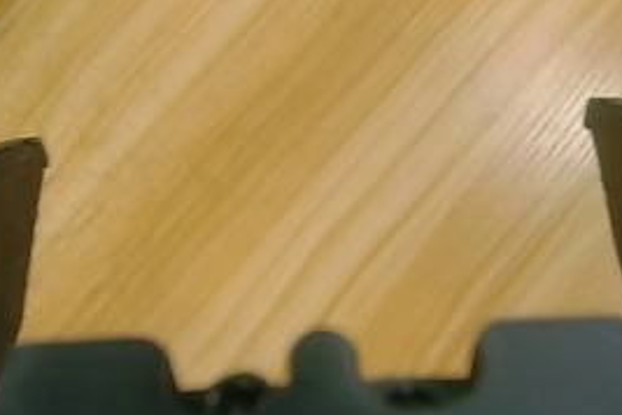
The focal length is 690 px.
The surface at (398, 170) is 0.0 in above the work surface.
